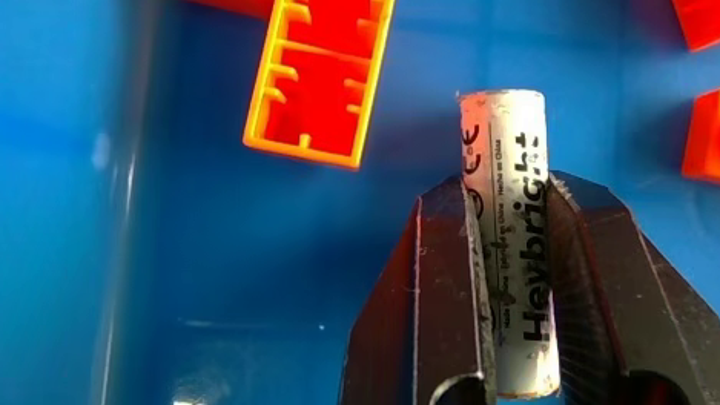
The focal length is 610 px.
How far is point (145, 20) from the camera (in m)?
0.106
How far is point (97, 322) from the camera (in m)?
0.101
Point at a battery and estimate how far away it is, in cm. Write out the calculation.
Position in the image: (505, 233)
Edges: (501, 91), (517, 397)
Size in the image = sqrt((517 - 501)^2 + (397 - 91)^2) = 306 px
Actual size: about 4.9 cm
Distance = focal length * actual size / size in the image = 610 * 4.9 / 306 = 9.8 cm
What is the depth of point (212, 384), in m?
0.107
